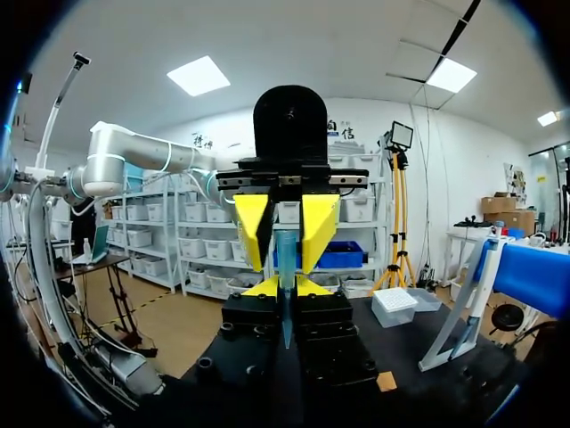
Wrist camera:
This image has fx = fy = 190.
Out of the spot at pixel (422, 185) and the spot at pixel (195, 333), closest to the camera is the spot at pixel (195, 333).
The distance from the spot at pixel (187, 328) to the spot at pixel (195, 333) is 0.13 meters.
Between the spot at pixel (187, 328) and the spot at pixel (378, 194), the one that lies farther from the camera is the spot at pixel (378, 194).
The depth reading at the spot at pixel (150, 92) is 1.63 meters.
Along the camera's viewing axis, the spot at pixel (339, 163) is 1.74 meters out.
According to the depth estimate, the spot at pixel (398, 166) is 1.67 meters from the camera.
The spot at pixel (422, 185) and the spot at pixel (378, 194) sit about 0.84 meters from each other.
